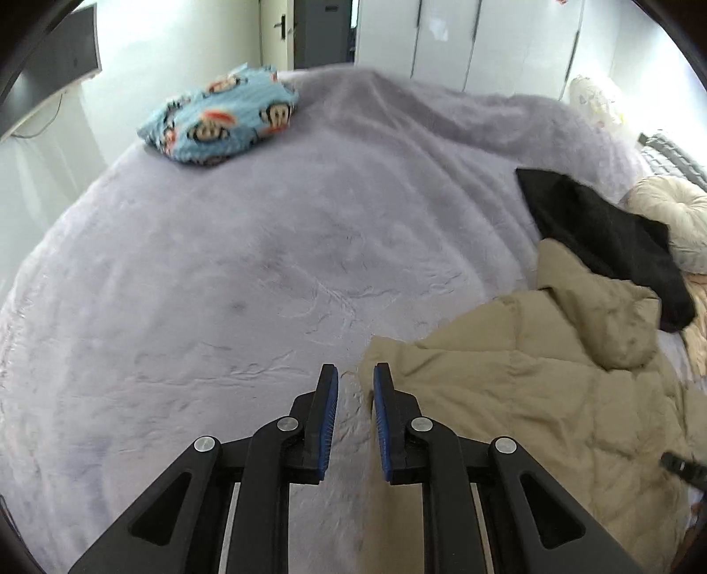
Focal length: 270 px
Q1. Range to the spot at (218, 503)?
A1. I'd say 4.9 cm.

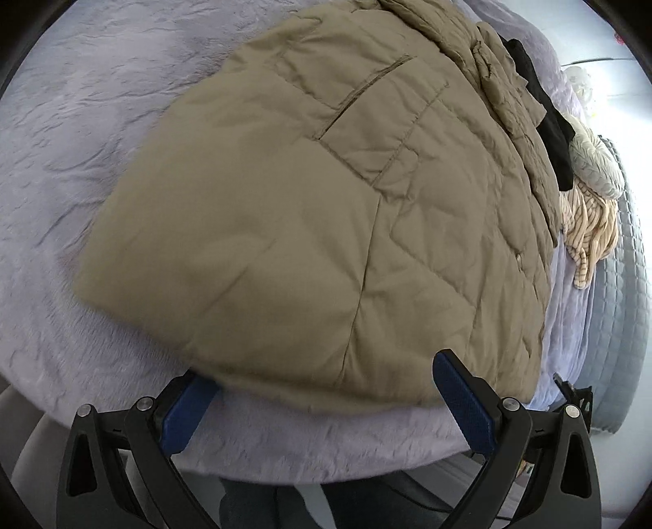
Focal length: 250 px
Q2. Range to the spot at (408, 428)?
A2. I'd say 15.7 cm.

